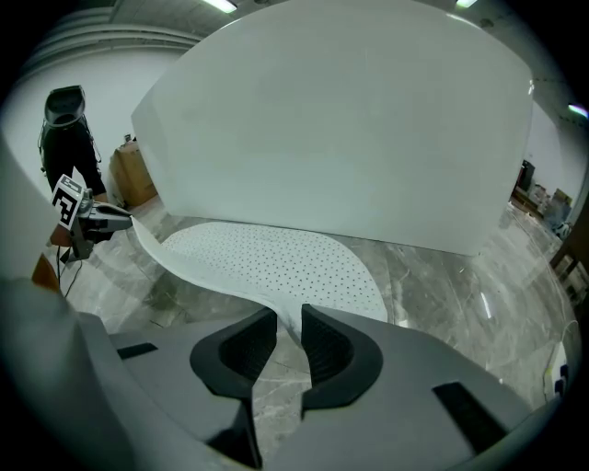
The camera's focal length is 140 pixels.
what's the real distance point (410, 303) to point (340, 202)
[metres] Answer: About 0.270 m
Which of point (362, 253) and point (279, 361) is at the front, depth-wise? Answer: Point (279, 361)
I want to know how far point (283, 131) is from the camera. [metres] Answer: About 0.252 m
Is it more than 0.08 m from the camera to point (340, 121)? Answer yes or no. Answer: Yes
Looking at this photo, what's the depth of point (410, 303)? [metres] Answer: About 0.218 m
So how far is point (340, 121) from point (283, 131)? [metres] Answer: About 0.117 m
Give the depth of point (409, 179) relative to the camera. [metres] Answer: About 0.227 m
